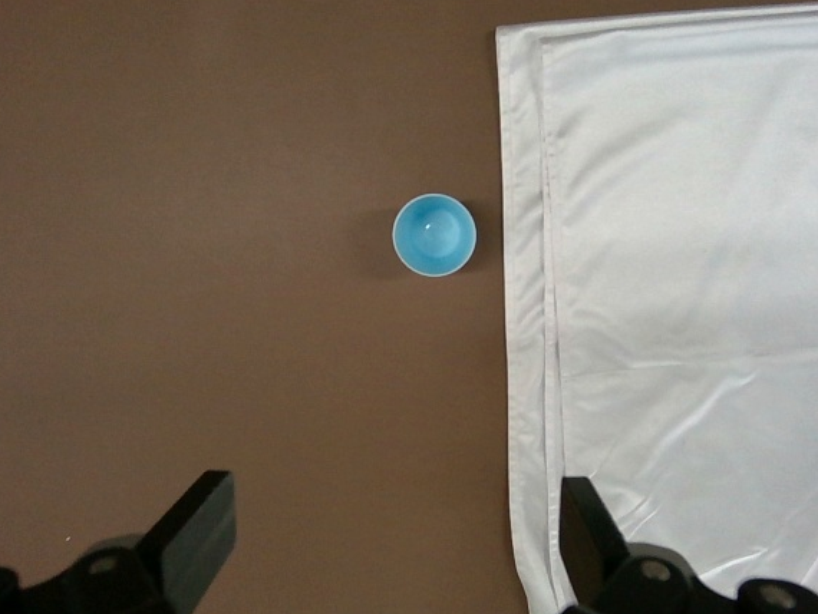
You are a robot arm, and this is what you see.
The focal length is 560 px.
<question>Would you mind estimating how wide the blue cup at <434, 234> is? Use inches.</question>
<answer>The blue cup at <434, 234>: about 3.3 inches.</answer>
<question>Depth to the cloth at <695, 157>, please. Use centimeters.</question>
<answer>Around 57.7 centimeters.</answer>
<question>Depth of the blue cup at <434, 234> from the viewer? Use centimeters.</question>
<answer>I'd estimate 58.3 centimeters.</answer>
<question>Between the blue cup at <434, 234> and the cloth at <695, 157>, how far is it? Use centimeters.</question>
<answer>Around 28.4 centimeters.</answer>
